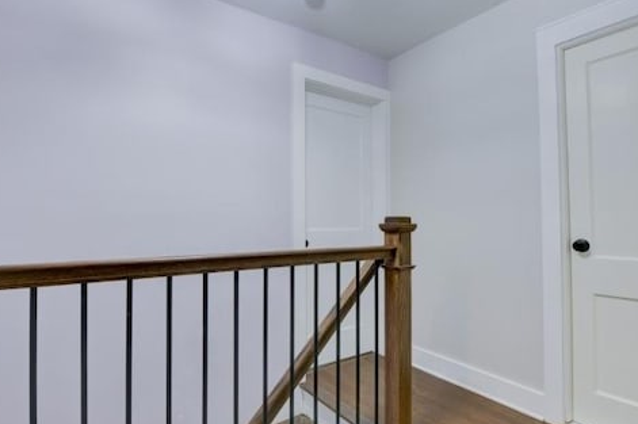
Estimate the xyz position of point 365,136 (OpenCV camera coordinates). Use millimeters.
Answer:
(358, -599, 3072)

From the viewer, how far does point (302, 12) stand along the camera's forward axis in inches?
93.9

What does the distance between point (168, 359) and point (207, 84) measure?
1.57m

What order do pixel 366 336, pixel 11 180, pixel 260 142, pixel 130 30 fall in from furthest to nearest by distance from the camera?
pixel 366 336 > pixel 260 142 > pixel 130 30 > pixel 11 180

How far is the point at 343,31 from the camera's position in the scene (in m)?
2.62

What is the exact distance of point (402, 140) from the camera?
115 inches

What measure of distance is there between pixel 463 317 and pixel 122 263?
208 centimetres

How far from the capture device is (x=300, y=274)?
256cm

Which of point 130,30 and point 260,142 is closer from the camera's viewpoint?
point 130,30

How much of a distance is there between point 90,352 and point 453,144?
2.41 meters

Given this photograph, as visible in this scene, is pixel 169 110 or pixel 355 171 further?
pixel 355 171

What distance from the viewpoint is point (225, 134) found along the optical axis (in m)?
2.26

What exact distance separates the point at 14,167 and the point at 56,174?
0.53 feet

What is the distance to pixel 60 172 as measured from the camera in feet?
5.84

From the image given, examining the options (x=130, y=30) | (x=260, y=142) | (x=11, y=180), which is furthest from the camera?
(x=260, y=142)

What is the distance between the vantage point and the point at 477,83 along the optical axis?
7.89ft

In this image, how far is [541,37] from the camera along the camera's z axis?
82.0 inches

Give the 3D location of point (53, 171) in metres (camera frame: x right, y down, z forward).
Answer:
(-1.26, -0.19, 1.76)

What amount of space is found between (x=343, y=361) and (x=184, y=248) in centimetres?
148

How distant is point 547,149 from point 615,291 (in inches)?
29.6

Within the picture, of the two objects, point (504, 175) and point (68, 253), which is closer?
point (68, 253)

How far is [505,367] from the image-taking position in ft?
7.26

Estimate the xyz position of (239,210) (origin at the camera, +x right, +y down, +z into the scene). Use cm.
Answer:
(-49, -1, 230)
